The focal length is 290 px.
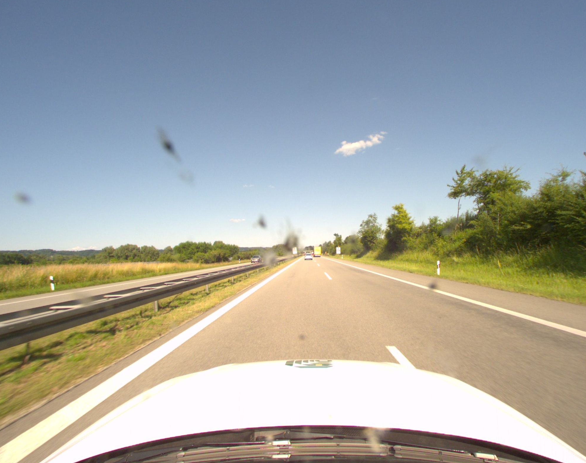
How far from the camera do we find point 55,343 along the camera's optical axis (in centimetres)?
512

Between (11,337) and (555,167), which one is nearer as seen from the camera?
(11,337)

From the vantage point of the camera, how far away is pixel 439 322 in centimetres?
586

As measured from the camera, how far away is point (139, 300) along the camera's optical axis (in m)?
6.46

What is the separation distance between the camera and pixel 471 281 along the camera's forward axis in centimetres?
1300

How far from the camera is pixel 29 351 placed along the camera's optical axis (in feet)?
14.0

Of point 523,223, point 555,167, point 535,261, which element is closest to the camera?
point 535,261

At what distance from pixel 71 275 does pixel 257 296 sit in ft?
72.9

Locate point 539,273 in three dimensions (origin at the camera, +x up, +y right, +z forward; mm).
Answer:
(-1908, 11412, 12653)

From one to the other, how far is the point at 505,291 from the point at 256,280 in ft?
38.1

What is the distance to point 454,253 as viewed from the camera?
22833mm

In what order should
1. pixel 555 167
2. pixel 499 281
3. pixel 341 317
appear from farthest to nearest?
pixel 555 167, pixel 499 281, pixel 341 317

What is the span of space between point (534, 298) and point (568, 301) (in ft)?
2.54

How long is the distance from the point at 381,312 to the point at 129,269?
3370cm

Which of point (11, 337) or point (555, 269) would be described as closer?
point (11, 337)

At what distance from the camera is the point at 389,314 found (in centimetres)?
659

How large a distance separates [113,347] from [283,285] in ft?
30.6

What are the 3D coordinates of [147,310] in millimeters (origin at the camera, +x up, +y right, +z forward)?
(-2175, -4018, 7963)

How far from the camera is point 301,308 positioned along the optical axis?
7.70m

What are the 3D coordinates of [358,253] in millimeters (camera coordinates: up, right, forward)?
(-5206, 15616, 67181)

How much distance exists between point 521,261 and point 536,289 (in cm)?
614

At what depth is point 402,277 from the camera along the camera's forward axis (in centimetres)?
1619

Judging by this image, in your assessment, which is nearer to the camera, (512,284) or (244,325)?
(244,325)
